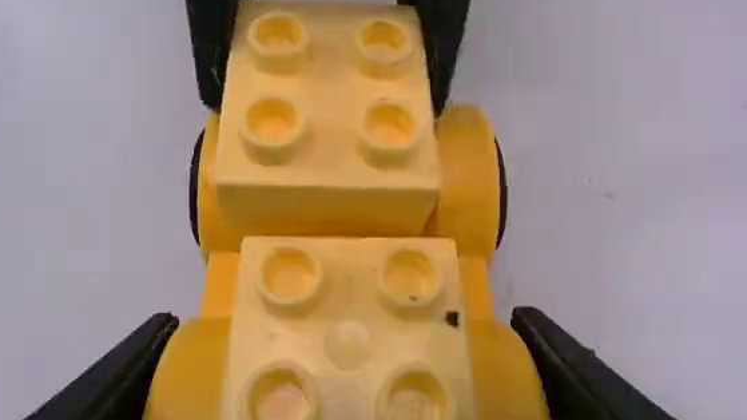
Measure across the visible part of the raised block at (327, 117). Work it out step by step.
Physical span ≈ 3.3 cm
Edge pixels: (221, 117), (433, 117)
Span in pixels = 433 − 221 = 212 px
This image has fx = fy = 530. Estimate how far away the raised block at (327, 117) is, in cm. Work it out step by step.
Depth = focal length × physical span / span in pixels = 530 × 3.3 / 212 = 8.2 cm
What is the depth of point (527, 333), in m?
0.08
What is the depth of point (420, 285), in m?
0.07
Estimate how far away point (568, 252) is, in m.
0.12
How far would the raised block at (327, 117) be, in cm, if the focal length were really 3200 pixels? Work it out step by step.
Depth = focal length × physical span / span in pixels = 3200 × 3.3 / 212 = 49.8 cm
